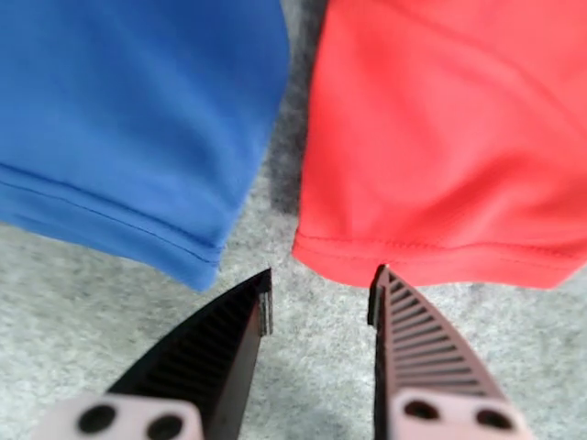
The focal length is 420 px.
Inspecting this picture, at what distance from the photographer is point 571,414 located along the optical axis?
0.23 meters

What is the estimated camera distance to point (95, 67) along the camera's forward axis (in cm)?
11.3

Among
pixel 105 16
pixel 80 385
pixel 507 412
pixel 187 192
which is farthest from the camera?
pixel 80 385

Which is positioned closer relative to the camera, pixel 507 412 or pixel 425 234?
pixel 507 412

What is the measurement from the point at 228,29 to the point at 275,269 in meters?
0.09

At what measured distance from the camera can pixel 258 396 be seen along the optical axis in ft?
0.71

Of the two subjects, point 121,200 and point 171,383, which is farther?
point 121,200

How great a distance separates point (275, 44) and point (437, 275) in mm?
99

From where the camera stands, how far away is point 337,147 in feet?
0.41

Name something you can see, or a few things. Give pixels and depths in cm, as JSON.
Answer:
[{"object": "red shirt", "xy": [439, 137], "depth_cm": 12.5}, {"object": "blue shirt", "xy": [127, 120], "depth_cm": 12.1}]

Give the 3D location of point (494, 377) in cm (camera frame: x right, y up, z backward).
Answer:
(10.3, -7.9, -20.6)

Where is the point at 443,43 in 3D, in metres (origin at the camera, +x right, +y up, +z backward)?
(0.042, 0.046, -0.112)

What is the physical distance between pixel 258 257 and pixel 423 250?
0.196 feet

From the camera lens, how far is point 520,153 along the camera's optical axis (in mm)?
132

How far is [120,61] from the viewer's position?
0.11 m

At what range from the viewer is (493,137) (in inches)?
5.05

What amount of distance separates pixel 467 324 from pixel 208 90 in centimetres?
14.6

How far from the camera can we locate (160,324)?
0.18 metres
